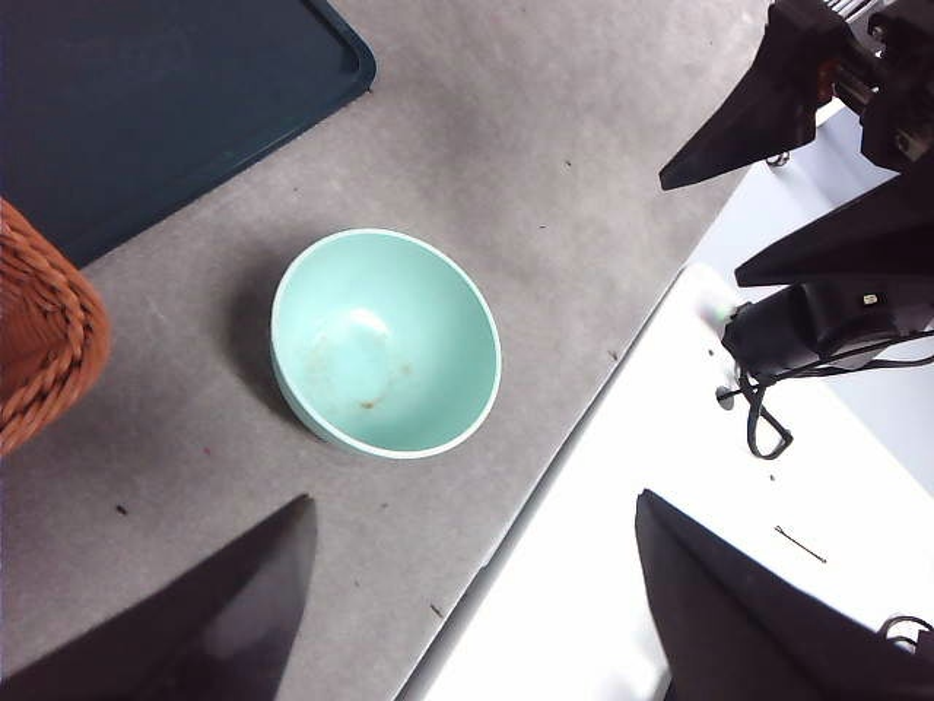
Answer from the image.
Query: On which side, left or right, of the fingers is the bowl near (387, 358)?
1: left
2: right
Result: 1
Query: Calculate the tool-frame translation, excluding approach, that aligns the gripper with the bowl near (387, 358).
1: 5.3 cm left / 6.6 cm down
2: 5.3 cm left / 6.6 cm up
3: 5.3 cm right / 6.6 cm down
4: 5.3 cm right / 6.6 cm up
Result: 1
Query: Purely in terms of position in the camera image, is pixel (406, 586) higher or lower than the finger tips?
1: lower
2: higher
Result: 1
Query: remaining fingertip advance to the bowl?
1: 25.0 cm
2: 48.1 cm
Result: 1
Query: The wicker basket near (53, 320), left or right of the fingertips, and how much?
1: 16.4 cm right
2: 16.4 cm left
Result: 2
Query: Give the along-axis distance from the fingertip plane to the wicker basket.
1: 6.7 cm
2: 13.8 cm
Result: 2
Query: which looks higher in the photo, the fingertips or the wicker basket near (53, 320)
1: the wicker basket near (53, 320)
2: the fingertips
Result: 1
